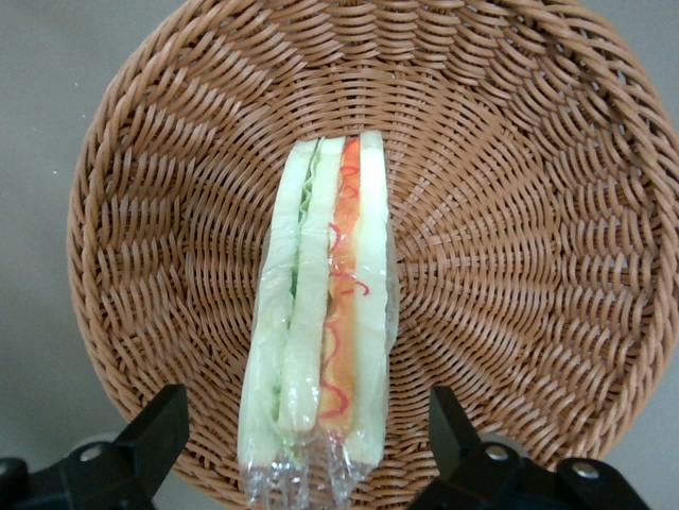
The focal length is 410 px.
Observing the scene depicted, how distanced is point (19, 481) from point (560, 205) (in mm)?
248

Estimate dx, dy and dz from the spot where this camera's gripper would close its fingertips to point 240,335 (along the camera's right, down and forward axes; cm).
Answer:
(-4.9, -0.8, 8.3)

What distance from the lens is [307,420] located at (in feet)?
0.434

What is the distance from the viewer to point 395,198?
227mm

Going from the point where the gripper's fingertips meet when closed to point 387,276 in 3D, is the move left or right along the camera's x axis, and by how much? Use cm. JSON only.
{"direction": "right", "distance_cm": 3.0}

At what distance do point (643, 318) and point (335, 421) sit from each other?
159 millimetres

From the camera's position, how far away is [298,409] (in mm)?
133

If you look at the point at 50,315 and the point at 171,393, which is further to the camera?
the point at 50,315

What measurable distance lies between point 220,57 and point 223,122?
1.47 inches

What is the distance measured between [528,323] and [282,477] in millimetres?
168

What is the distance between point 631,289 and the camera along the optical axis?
0.648 feet

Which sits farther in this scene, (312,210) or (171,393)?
(312,210)

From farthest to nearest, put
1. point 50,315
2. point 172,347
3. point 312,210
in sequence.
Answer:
point 50,315
point 172,347
point 312,210

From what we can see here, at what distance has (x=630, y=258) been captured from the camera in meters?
0.196

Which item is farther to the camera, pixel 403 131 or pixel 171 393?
pixel 403 131

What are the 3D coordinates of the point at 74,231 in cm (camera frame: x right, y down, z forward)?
(-12.9, -1.4, 19.7)

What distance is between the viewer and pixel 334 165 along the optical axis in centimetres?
19.3

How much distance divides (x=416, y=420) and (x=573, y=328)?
105 mm

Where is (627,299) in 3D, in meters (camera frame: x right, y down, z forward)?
(0.139, 0.019, 0.200)

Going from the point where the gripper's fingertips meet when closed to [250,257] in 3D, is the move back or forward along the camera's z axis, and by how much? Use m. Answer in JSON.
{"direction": "forward", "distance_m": 0.074}

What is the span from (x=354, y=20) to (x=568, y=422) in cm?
22.6

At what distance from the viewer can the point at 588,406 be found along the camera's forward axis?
209mm

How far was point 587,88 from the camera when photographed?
179 mm

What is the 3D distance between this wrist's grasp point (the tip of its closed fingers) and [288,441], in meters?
0.032

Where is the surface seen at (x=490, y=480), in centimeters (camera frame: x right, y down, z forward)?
(3.4, 5.0, 9.4)

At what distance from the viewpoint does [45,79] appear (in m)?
0.234

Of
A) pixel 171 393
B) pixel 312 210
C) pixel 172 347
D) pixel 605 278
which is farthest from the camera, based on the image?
pixel 172 347
